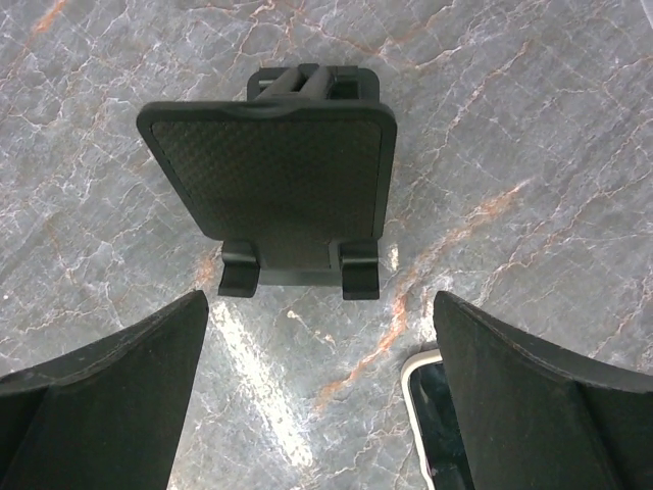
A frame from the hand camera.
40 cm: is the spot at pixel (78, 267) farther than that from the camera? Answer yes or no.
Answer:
no
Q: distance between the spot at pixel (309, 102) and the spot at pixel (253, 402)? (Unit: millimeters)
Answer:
They're about 192 mm apart.
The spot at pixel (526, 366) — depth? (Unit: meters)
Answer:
About 0.082 m.
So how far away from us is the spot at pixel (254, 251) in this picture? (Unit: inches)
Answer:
Its depth is about 6.4 in.
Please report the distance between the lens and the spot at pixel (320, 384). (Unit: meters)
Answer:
Its depth is about 0.231 m.
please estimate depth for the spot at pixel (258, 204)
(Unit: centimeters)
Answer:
I'd say 13.0 cm.
